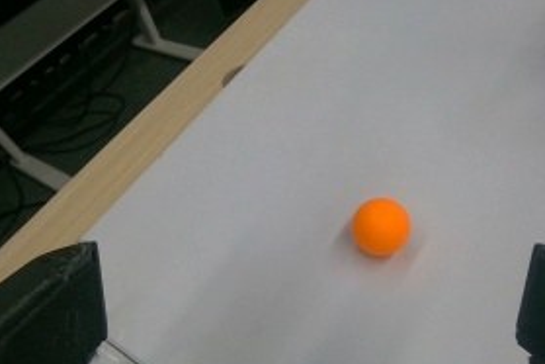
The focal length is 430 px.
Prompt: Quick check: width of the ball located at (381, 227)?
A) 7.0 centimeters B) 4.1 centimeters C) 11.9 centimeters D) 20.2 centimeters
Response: B

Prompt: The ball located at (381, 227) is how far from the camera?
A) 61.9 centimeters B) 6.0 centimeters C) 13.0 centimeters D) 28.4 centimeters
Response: D

